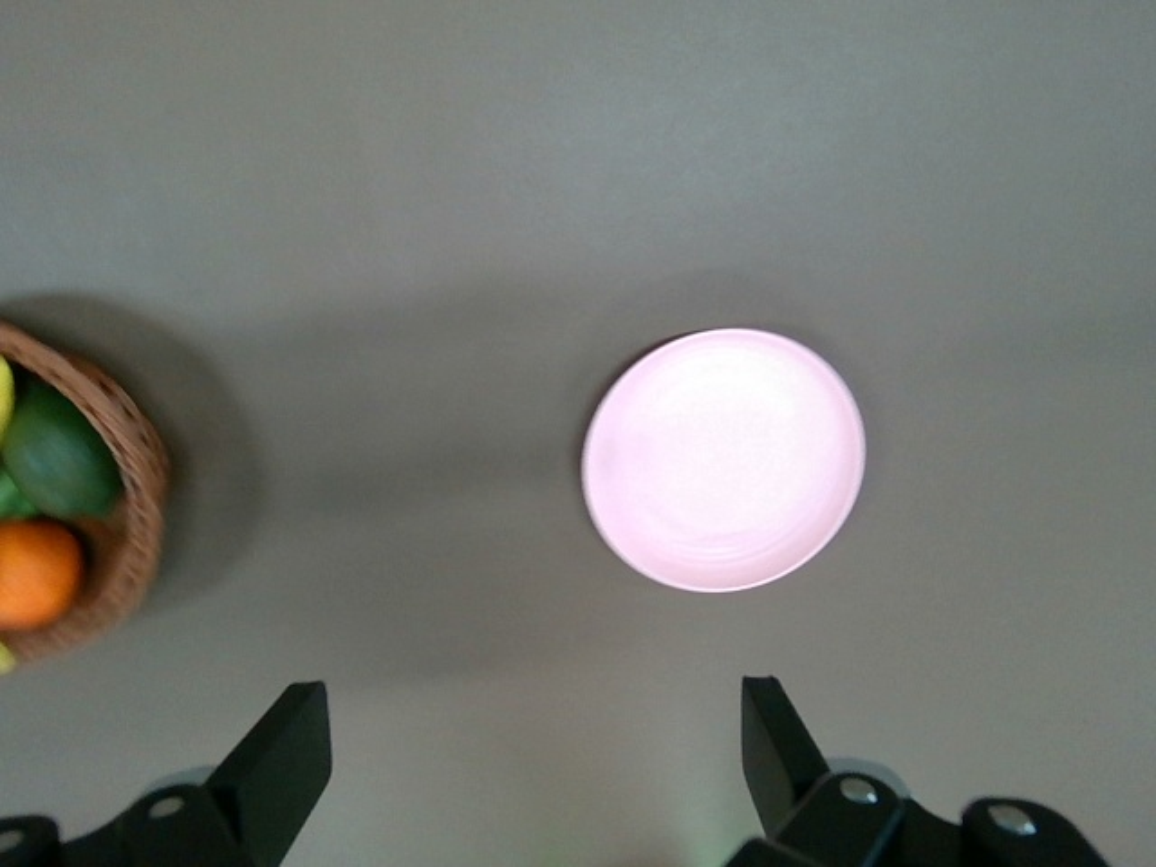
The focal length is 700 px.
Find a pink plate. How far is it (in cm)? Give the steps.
Position in the image: (725, 452)
Edges: (582, 460), (864, 460)
Apparent size = 864 − 582 = 282 px
Physical size ≈ 20.3 cm
Distance from the camera = focal length × physical size / apparent size = 700 × 20.3 / 282 = 50.4 cm
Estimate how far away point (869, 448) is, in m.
0.518
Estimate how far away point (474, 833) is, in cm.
62.3
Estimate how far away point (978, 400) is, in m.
0.508
